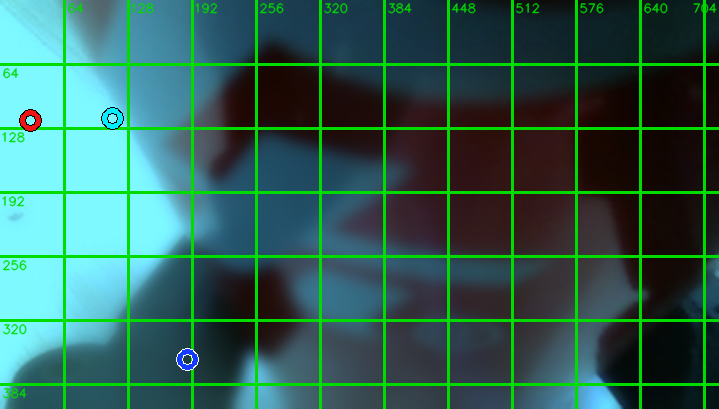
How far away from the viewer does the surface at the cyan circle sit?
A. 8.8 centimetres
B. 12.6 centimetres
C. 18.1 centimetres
C. 18.1 centimetres
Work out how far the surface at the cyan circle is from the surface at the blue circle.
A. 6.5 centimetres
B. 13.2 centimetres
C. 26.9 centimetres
B. 13.2 centimetres
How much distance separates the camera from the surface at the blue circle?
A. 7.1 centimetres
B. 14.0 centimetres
A. 7.1 centimetres
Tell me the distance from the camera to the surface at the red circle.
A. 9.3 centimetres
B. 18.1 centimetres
B. 18.1 centimetres
